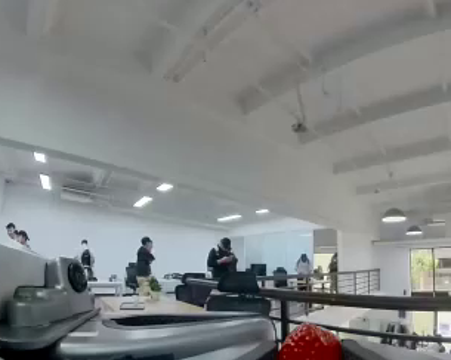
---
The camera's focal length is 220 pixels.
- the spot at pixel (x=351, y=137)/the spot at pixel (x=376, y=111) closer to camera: The spot at pixel (x=376, y=111)
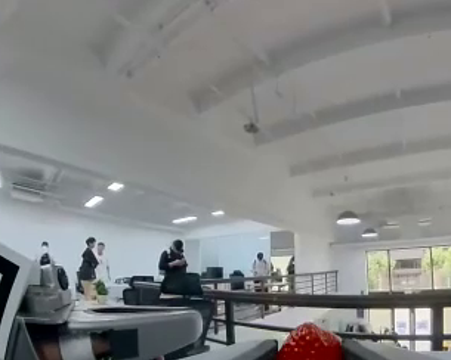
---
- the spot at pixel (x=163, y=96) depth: 334 centimeters
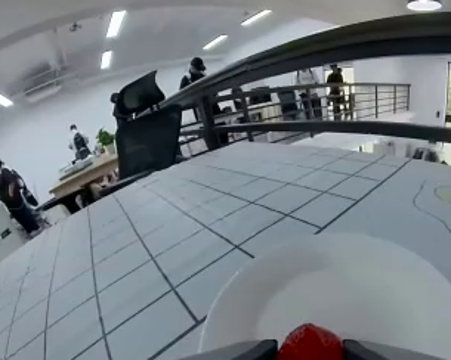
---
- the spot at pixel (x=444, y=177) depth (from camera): 21 centimeters
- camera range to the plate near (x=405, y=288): 9 centimeters
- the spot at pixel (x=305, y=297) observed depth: 12 centimeters
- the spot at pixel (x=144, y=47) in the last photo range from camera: 517 centimeters
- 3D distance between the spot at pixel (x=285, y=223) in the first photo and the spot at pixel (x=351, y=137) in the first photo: 274 centimeters
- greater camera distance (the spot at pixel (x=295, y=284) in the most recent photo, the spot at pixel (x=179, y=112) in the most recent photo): The spot at pixel (x=179, y=112) in the most recent photo
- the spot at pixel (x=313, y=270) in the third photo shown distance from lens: 13 centimeters
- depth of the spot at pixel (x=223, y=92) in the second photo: 325 centimeters
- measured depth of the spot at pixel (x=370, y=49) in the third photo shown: 38 centimeters
